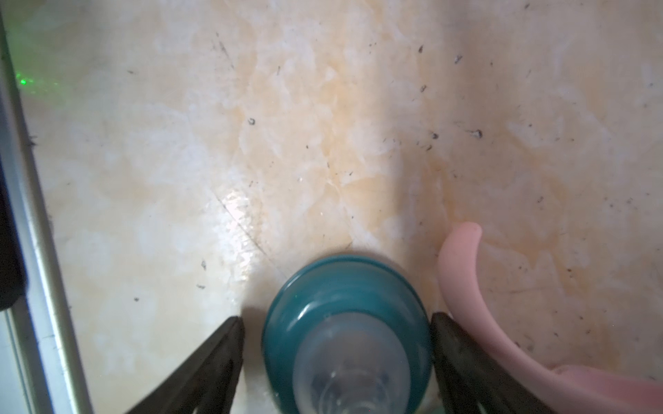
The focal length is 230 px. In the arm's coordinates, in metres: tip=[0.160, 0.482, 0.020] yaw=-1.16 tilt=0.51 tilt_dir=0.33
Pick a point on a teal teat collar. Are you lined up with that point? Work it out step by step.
Teal teat collar: pixel (344, 283)
Going straight down, the gripper lands at: (335, 335)
Offset right in the image ≈ 0.003 m
Offset up in the image ≈ 0.024 m
Image right, in the arm's axes = (cos(yaw), sin(yaw)) = (cos(-1.16), sin(-1.16)) = (0.399, -0.917)
Image up, in the arm's axes = (-sin(yaw), cos(yaw)) = (0.917, 0.399)
Move = offset right × image right + offset up × image up = 0.003 × (0.399, -0.917) + 0.024 × (0.917, 0.399) = (0.023, 0.007) m
Target = tip + move = (0.160, 0.482) + (0.023, 0.007) = (0.183, 0.489) m
Distance to move = √(0.023² + 0.007²) = 0.024 m
Lined up (within 0.02 m)? 0.024 ≥ 0.02, so no
